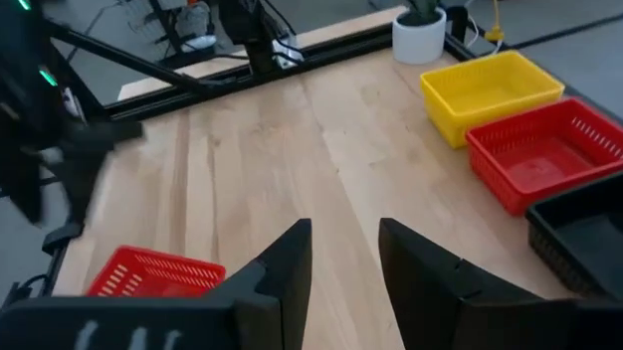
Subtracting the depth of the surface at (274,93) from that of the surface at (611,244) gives -32 centimetres.
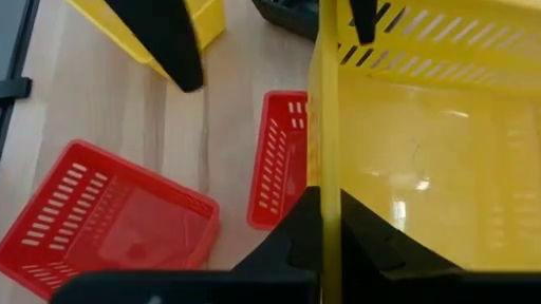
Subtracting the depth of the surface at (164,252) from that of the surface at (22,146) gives 7 centimetres.
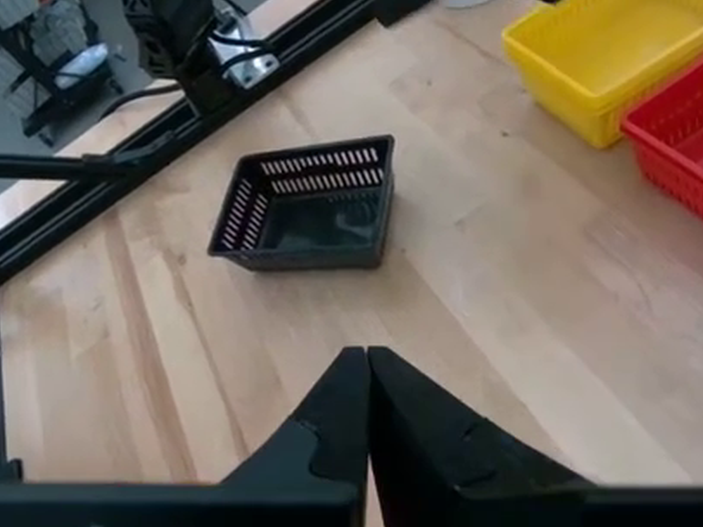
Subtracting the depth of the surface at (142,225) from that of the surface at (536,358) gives -23 centimetres.
